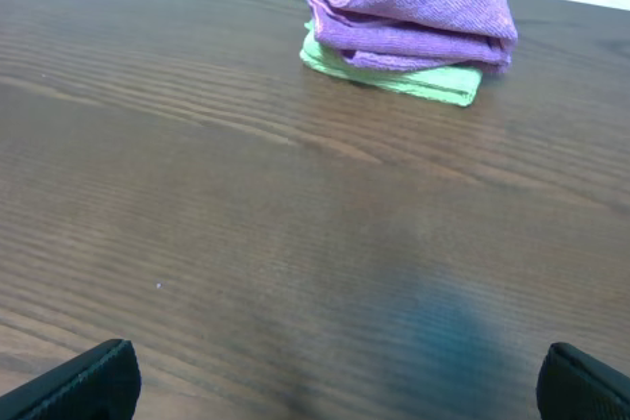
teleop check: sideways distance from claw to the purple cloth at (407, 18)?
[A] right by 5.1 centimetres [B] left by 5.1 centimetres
A
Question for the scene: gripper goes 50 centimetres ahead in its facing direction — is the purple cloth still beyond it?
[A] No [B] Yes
A
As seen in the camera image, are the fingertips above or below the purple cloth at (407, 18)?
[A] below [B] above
A
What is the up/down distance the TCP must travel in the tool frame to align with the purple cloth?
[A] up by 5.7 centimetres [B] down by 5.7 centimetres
A
